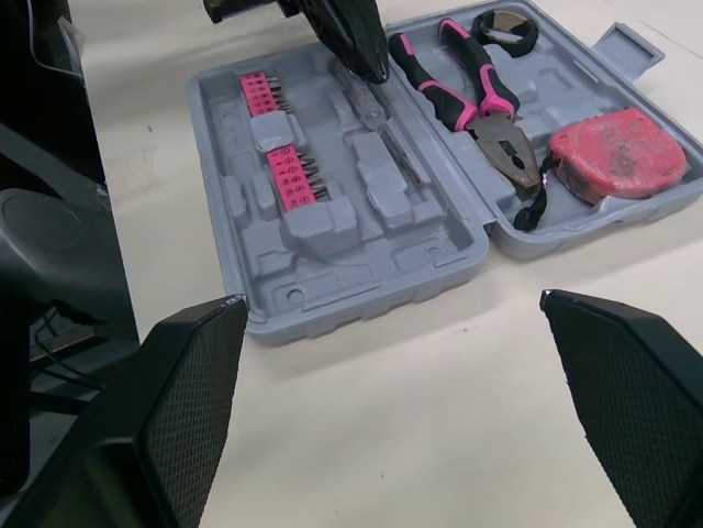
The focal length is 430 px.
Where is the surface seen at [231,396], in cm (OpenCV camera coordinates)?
(-2.6, 2.7, 8.9)

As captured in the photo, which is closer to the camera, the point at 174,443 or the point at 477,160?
the point at 174,443

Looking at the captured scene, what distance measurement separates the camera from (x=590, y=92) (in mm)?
261

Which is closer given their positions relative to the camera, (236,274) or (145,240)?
(236,274)

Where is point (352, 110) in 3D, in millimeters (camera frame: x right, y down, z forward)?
(-3, -97, 269)

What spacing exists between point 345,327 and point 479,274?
0.229 ft

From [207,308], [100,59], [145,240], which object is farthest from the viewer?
[100,59]

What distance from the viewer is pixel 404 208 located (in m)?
0.22

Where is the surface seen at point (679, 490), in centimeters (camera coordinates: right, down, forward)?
(4.6, 3.2, 6.1)

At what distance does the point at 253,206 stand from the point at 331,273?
62 millimetres

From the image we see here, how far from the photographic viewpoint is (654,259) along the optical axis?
8.01 inches

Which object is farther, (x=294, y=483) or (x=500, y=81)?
(x=500, y=81)

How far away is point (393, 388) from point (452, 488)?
42 mm

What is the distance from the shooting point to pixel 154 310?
206 mm

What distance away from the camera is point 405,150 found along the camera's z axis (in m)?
0.24

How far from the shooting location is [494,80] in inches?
10.33

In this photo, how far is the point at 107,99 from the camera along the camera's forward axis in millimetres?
314

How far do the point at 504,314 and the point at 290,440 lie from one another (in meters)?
0.11

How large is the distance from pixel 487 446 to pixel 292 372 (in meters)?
0.08

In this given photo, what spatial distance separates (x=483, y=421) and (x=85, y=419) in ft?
0.48

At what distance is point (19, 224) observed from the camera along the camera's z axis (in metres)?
0.31

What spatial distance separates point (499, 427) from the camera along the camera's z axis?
0.17 meters

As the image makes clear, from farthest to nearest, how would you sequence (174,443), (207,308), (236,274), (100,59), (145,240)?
(100,59), (145,240), (236,274), (207,308), (174,443)
